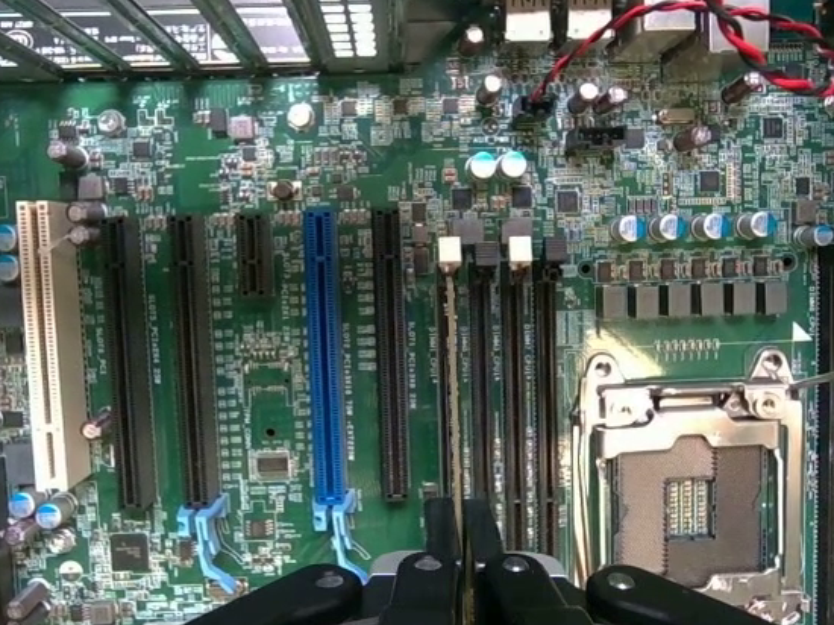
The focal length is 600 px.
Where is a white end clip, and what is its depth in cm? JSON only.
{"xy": [451, 249], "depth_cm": 17.1}
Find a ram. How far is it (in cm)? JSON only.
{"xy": [451, 376], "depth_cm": 18.8}
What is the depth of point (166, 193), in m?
0.186
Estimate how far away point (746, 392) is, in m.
0.191
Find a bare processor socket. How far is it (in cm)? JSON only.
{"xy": [687, 504], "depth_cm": 19.4}
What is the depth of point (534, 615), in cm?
9.3
